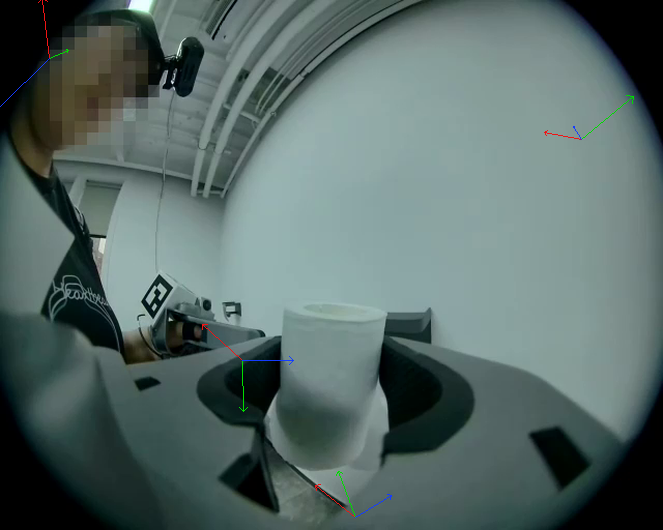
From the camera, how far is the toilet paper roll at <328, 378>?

6.4 cm

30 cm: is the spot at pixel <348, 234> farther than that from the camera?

yes

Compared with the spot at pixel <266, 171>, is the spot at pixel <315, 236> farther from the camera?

no

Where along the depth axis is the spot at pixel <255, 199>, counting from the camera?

98.1 cm

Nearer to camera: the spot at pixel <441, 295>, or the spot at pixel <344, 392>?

the spot at pixel <344, 392>

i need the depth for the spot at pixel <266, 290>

71.7 cm

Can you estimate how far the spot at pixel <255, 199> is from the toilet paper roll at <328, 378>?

116.8 cm

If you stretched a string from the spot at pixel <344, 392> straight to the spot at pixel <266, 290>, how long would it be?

73.0 cm

